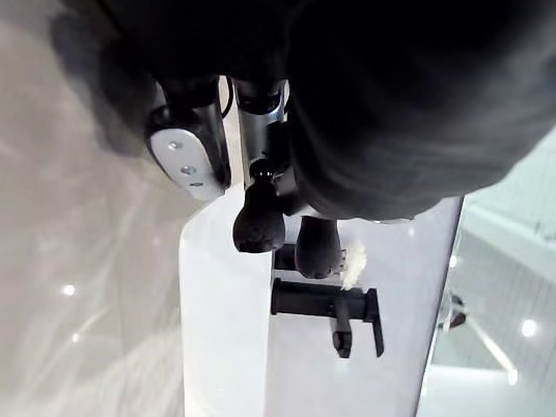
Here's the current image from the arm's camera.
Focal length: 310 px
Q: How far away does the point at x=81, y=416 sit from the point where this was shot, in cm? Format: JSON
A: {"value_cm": 10.9}
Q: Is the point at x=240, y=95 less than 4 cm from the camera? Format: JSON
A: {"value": false}
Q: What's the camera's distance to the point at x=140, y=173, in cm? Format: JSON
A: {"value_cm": 12.2}
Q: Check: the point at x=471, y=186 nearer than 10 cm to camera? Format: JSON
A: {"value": true}
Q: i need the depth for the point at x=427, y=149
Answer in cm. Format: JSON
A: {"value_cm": 5.5}
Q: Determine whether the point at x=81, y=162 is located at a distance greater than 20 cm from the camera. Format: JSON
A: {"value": false}
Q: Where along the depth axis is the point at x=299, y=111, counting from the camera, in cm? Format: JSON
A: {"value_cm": 6.2}
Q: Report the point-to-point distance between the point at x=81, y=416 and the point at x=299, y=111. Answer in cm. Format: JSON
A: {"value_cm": 12.4}
